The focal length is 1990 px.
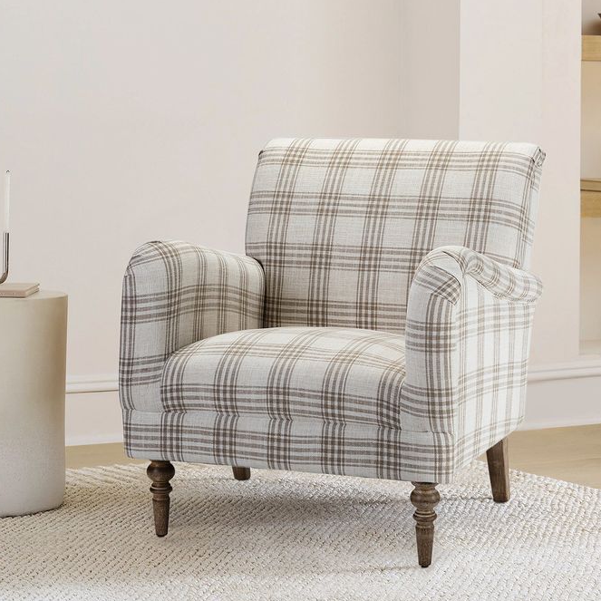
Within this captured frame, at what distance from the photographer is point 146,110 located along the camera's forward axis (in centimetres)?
595

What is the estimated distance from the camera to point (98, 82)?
19.2 ft

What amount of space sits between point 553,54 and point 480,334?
2663 millimetres

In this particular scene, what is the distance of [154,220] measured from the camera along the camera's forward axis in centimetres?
601

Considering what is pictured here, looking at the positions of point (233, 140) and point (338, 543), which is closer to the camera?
point (338, 543)

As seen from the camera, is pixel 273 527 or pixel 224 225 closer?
pixel 273 527

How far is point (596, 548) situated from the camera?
392 centimetres

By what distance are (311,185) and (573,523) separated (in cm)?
102

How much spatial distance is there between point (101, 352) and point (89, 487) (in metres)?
1.25

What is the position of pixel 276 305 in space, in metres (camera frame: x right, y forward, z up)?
(-0.05, 4.63, -0.01)

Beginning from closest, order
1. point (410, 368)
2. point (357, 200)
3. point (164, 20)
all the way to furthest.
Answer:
point (410, 368) < point (357, 200) < point (164, 20)

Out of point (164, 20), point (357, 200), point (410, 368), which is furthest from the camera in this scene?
point (164, 20)

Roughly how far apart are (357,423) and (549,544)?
0.56 meters

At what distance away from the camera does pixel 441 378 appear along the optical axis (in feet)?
11.6

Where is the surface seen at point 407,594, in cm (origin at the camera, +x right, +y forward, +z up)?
(18, 342, -50)

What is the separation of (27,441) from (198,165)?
77.2 inches

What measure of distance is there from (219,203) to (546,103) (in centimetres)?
109

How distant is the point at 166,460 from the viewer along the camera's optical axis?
390cm

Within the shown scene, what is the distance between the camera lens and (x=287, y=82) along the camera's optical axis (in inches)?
246

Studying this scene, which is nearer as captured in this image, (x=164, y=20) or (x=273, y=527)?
(x=273, y=527)

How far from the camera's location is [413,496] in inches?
143

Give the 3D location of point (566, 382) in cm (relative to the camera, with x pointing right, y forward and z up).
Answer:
(86, 647, -27)

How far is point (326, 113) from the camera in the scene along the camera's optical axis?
6.38 m
